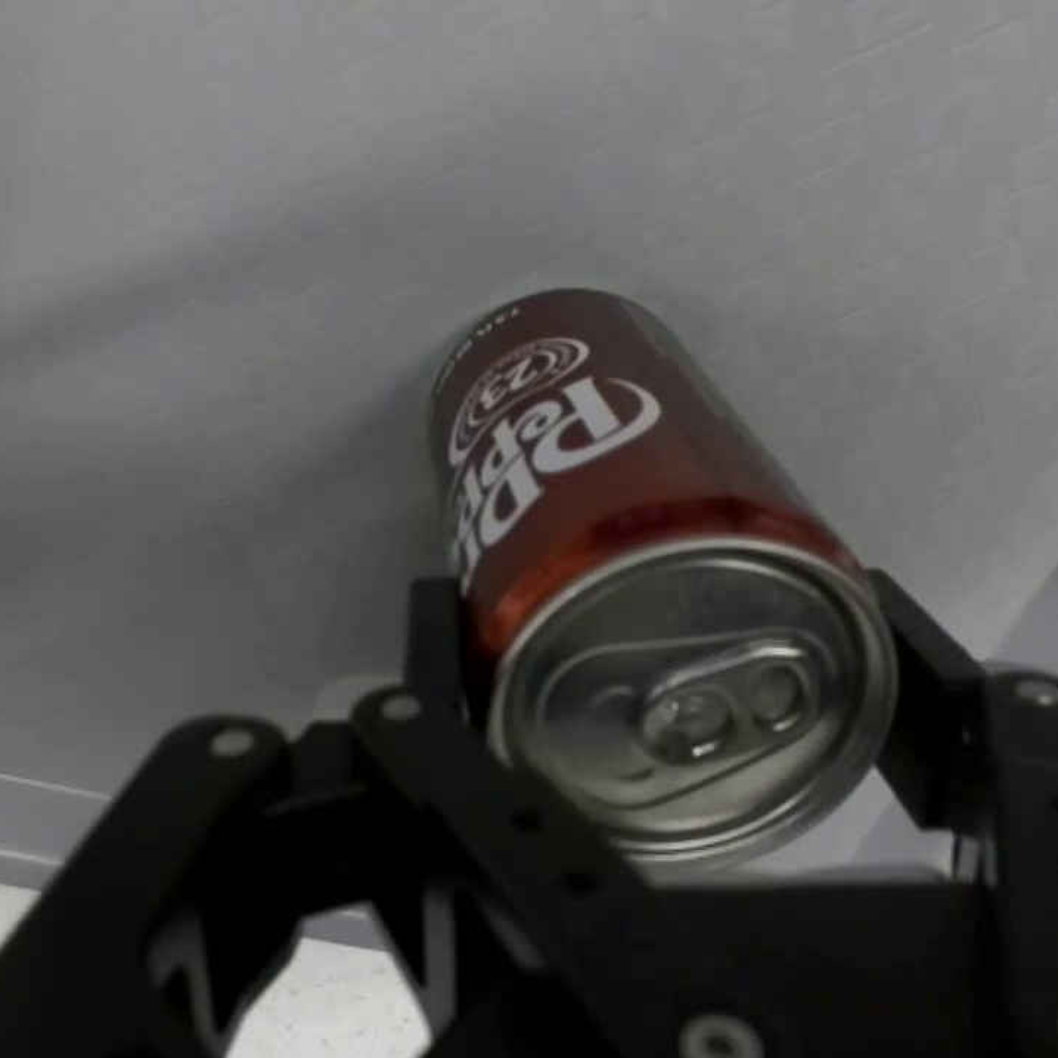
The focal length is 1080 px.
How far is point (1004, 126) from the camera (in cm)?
21.1
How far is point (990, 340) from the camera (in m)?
0.233
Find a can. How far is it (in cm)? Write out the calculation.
Position in the image: (682, 654)
Edges: (485, 705), (776, 467)
Size in pixels = √((776 − 485)² + (705 − 467)²) = 376 px
Physical size ≈ 5.2 cm
Depth = focal length × physical size / size in pixels = 1080 × 5.2 / 376 = 14.9 cm
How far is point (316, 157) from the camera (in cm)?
20.2
